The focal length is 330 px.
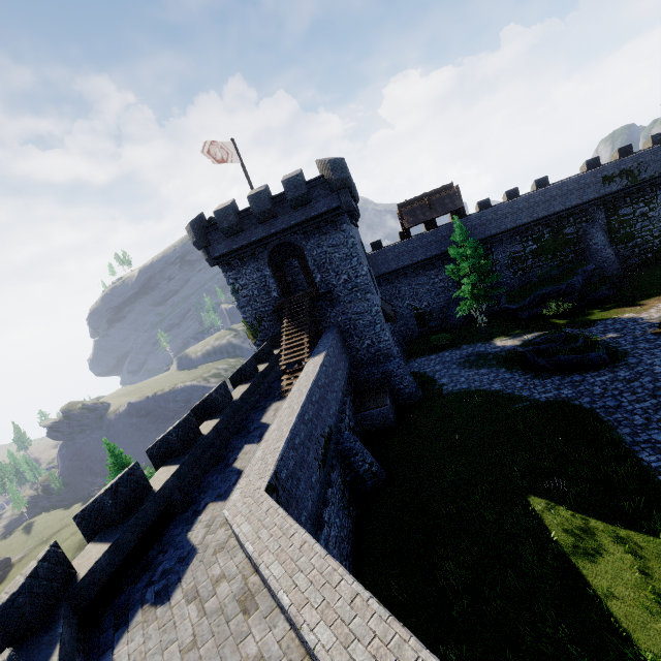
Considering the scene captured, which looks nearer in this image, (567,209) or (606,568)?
(606,568)

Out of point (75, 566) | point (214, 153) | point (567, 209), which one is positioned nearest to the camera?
point (75, 566)

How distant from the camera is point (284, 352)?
18797mm

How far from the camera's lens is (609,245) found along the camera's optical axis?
3195 cm

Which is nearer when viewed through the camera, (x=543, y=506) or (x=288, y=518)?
(x=288, y=518)

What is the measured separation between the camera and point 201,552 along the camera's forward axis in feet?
27.3

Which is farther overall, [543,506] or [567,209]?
[567,209]

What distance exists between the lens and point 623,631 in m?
8.95

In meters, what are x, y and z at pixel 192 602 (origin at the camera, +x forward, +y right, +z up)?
(7.00, -2.92, -5.76)

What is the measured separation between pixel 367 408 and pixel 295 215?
44.4ft

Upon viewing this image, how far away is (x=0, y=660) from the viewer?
4.83 metres

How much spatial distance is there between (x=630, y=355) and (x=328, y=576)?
21454 millimetres

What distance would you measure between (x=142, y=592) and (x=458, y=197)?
122ft

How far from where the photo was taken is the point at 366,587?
1241 centimetres

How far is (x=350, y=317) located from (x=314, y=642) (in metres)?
20.0

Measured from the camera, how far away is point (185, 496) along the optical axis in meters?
10.9

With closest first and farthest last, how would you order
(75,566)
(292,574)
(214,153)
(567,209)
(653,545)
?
(292,574), (75,566), (653,545), (214,153), (567,209)

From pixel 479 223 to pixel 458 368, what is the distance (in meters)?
16.5

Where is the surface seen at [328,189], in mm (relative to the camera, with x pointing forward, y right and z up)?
(21141, -99, 9018)

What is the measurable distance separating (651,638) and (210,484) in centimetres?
1302

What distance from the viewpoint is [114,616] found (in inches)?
292

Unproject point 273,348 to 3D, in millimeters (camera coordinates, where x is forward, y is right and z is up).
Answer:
(23891, -4144, -1307)

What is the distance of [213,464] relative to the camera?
12609 mm
